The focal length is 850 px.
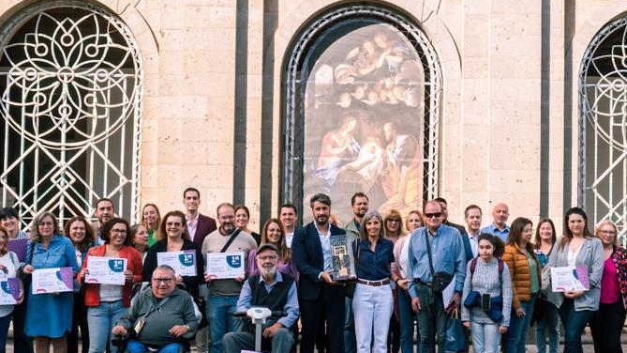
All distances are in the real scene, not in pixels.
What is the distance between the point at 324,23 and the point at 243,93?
1.55 m

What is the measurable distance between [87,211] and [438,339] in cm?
591

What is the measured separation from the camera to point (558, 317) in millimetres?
10097

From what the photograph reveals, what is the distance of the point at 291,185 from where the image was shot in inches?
481

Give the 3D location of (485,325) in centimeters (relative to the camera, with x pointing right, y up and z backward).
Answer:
(171, -148, -834)

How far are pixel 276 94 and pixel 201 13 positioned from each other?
1.51 meters

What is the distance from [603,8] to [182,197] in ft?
21.6

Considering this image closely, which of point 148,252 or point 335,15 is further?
point 335,15

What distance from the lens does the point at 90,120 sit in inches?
493

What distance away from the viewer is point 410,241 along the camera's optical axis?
8667 mm

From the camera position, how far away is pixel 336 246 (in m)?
8.66

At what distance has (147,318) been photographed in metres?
7.40

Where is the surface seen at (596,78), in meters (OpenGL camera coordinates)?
(4.20, 1.46, -12.29)

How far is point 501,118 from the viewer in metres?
11.7

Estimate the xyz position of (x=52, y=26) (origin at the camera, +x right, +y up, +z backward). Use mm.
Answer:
(-3756, 2163, -12723)

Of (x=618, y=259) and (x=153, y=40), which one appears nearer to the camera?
(x=618, y=259)

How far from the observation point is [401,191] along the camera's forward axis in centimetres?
1212

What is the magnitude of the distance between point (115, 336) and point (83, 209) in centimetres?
545

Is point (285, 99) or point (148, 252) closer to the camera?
point (148, 252)

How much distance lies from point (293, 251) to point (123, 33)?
17.5 feet

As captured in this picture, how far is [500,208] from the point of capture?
989 cm
